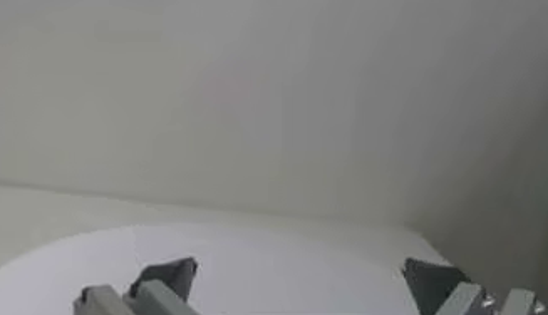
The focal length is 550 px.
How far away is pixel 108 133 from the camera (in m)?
0.64

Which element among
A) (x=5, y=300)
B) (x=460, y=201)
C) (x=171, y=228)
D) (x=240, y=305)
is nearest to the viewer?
(x=5, y=300)

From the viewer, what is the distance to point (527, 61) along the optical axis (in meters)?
0.67

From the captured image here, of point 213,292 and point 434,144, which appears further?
point 434,144

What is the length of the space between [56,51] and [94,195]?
0.561 ft

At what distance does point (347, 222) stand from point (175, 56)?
292 millimetres

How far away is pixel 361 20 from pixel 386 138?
14.6 centimetres

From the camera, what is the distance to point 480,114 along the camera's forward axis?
68.1 cm

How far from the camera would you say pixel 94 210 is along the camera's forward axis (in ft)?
1.97

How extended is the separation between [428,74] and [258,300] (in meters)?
0.37

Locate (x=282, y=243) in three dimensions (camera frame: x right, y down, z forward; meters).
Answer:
(0.008, 0.086, 0.552)

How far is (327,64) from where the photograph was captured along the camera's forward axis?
646mm

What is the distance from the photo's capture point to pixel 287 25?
630 millimetres

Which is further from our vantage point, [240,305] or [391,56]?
[391,56]

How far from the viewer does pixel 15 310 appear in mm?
337

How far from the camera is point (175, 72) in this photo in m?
0.63

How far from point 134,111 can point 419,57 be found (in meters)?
0.34

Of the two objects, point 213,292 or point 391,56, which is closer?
point 213,292

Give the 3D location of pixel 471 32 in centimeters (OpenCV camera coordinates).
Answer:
(23.9, -15.1, 65.5)

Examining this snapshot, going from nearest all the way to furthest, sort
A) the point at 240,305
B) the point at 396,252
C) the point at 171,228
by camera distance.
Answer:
the point at 240,305
the point at 171,228
the point at 396,252

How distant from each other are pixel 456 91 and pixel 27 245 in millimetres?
505

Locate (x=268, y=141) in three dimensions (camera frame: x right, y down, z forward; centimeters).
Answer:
(-0.6, -1.9, 66.0)

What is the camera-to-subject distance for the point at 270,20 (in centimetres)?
62.8
